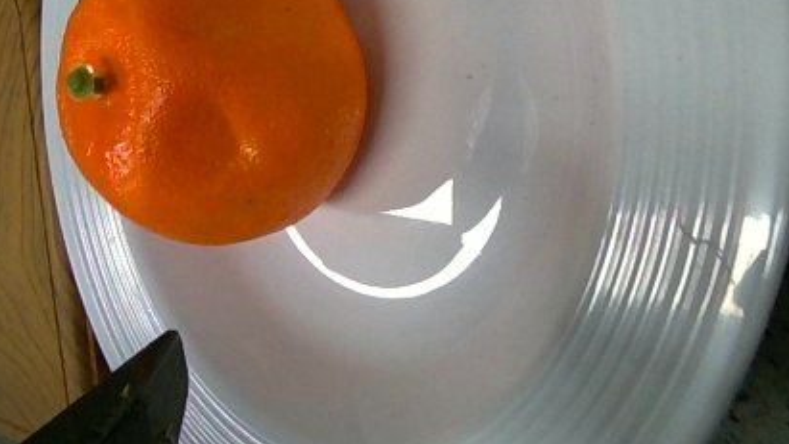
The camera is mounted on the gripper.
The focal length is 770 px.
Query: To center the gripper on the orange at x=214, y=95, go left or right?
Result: Looks like left.
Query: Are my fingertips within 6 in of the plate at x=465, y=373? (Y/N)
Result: Y
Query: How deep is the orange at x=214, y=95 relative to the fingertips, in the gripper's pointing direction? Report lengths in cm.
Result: I'd say 6.6 cm.
